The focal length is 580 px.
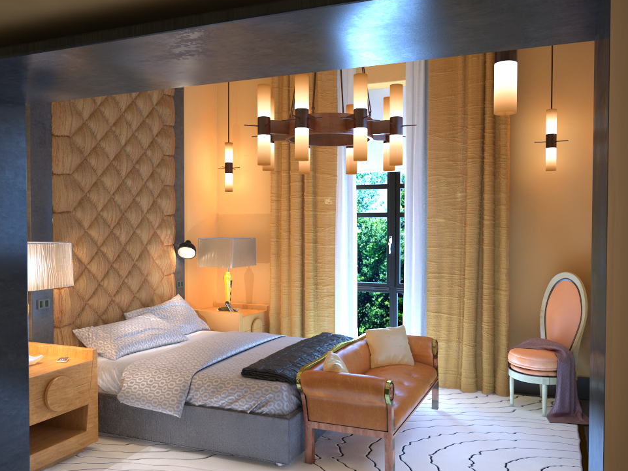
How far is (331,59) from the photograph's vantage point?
6.63 ft

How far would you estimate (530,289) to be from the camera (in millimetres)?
5348

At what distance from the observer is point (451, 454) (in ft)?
12.7

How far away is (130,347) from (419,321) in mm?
2680

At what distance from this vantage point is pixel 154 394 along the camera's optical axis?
389cm

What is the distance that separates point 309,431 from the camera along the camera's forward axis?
3702 mm

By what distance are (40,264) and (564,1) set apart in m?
3.29

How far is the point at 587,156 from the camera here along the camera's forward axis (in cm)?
516

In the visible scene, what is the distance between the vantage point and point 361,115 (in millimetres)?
3589

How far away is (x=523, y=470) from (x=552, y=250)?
7.54 feet

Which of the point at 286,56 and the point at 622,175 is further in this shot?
the point at 286,56

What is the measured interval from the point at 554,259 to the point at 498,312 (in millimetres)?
692

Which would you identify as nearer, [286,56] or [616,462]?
[616,462]

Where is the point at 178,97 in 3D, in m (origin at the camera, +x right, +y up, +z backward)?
(-1.37, 1.40, -5.86)

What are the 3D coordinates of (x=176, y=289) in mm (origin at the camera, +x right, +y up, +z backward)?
(-1392, -541, -5835)

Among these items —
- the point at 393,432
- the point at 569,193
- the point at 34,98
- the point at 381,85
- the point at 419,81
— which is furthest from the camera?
the point at 381,85

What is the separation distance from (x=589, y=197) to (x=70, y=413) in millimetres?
4553

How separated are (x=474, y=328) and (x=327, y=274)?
155 cm

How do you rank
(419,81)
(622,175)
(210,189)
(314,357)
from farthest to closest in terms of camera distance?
1. (210,189)
2. (419,81)
3. (314,357)
4. (622,175)

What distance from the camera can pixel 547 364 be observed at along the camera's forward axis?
4.64 meters

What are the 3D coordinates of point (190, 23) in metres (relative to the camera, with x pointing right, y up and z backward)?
(-0.36, 0.62, -1.71)

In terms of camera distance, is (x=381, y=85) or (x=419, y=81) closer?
(x=419, y=81)

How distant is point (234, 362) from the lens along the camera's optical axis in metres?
4.18
